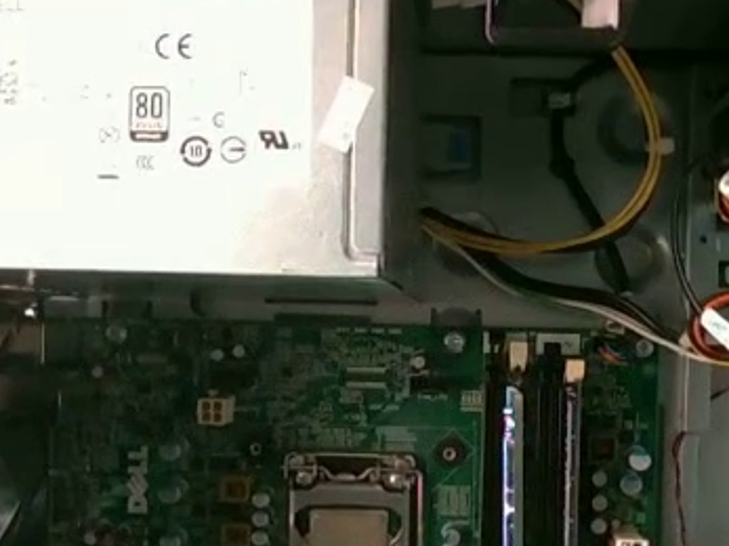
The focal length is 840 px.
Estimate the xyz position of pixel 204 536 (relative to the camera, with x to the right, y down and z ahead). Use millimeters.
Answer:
(-62, 104, 328)

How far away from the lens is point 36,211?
0.195m

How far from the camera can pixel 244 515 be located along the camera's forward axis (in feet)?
1.069

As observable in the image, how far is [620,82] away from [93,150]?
0.216 m

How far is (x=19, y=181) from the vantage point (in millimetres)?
196

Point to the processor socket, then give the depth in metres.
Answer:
[353,542], 0.314 metres

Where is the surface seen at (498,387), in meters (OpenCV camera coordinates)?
(0.051, 0.043, 0.310)

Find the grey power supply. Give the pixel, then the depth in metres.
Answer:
(89,72), 0.196 metres

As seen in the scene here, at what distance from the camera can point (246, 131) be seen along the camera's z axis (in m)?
0.190

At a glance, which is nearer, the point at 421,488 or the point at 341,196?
the point at 341,196

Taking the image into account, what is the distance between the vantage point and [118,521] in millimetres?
333

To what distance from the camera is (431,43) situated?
32.8cm

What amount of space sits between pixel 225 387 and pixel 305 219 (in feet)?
0.526

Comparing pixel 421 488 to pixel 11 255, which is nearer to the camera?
pixel 11 255

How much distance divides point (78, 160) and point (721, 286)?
23.7 cm

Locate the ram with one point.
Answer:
[513,492]

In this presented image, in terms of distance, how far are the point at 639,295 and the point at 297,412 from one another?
14.4 centimetres

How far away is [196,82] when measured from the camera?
0.631ft

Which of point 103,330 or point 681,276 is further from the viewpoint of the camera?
point 103,330

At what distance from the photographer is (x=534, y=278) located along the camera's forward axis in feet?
1.040
